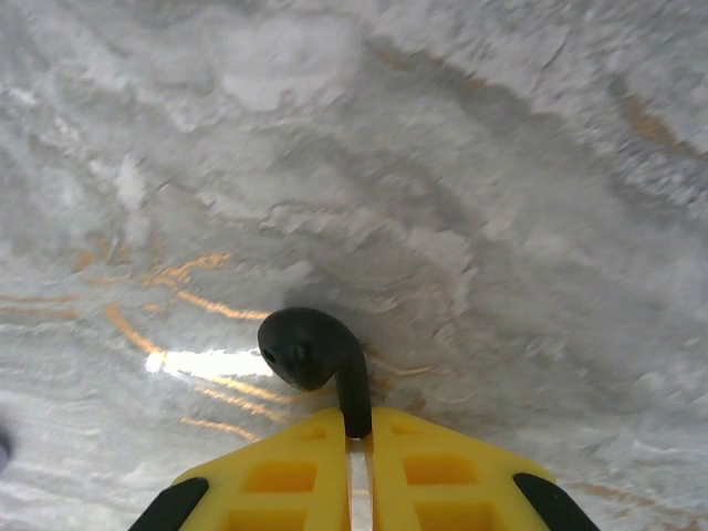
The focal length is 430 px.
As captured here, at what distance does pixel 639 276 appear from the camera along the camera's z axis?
0.263 feet

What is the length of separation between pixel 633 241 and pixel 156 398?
10.2cm

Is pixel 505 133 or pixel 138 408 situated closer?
pixel 505 133

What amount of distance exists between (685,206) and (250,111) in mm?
79

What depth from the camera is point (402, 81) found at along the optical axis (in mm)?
73

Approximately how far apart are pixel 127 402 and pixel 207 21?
0.263 feet

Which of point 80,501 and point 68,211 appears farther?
point 80,501

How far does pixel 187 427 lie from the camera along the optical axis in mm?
97

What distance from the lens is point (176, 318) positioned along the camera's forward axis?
3.51 inches

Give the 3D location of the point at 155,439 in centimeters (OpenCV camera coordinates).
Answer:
(-4.6, 4.0, 9.9)

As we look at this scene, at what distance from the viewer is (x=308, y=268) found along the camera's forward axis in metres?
0.08

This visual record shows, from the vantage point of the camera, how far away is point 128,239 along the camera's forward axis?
0.279 feet

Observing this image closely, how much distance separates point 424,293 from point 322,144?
0.03 m

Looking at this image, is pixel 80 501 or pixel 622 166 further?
pixel 80 501

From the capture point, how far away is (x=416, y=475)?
0.07m

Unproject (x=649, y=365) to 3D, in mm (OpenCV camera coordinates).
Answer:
(59, 20, 85)

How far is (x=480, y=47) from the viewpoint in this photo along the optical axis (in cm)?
7.1

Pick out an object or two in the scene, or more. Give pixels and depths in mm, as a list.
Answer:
- black earbud [311,350]: 75 mm
